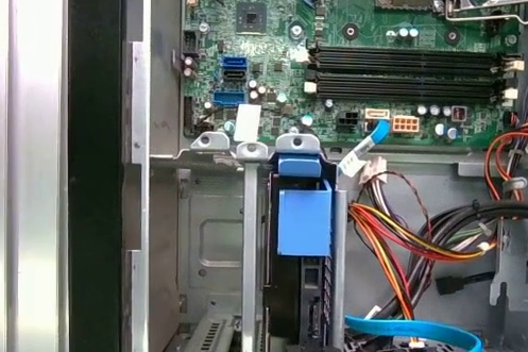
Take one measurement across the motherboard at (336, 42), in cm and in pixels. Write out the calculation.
Physical size: about 24.5 cm
Endpoints: (183, 39), (518, 46)
Size in the image = sqrt((518 - 183)^2 + (46 - 39)^2) = 335 px
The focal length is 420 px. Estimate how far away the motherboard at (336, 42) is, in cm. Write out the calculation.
Depth = focal length * physical size / size in the image = 420 * 24.5 / 335 = 30.7 cm
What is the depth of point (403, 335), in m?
0.214
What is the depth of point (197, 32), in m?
0.295
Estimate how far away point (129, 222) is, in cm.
15.8
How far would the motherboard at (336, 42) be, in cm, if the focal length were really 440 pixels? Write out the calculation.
Depth = focal length * physical size / size in the image = 440 * 24.5 / 335 = 32.2 cm
